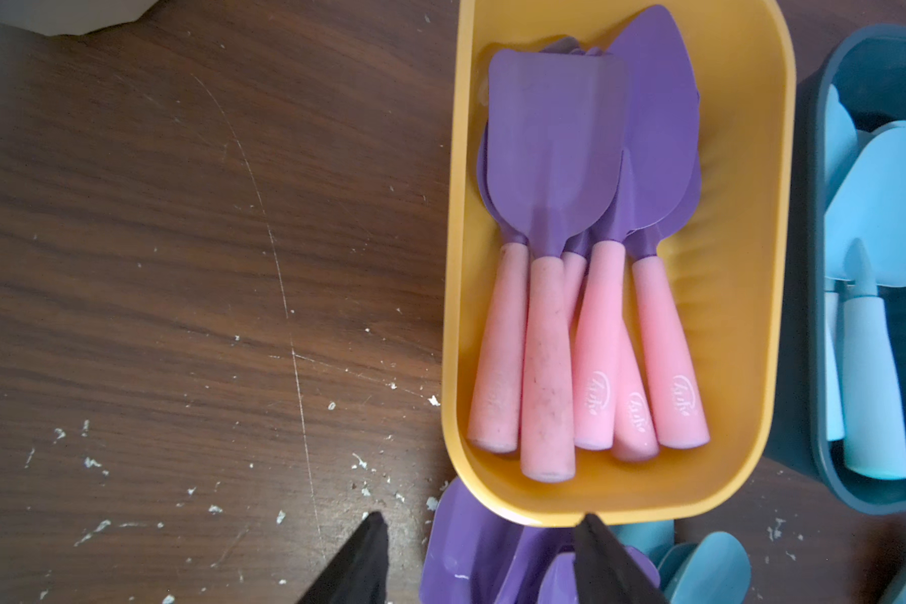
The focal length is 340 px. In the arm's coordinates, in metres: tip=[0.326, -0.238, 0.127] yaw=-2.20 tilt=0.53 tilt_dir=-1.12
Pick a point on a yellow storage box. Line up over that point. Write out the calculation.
Yellow storage box: at (454, 259)
Spot straight below the gripper: (448, 448)
Error right in the image ≈ 0.003 m
Error up in the image ≈ 0.071 m
Image right, in the arm's axes = (cos(yaw), sin(yaw)) = (cos(-2.20), sin(-2.20)) = (-0.589, -0.808)
Image up, in the arm's axes = (-sin(yaw), cos(yaw)) = (0.808, -0.589)
Move = error right × image right + error up × image up = 0.003 × (-0.589, -0.808) + 0.071 × (0.808, -0.589) = (0.056, -0.044) m
New position = tip + move = (0.326, -0.238) + (0.056, -0.044) = (0.382, -0.282) m
Length of the move = √(0.056² + (-0.044)²) = 0.071 m
Already lined up (within 0.02 m)? 0.071 ≥ 0.02, so no
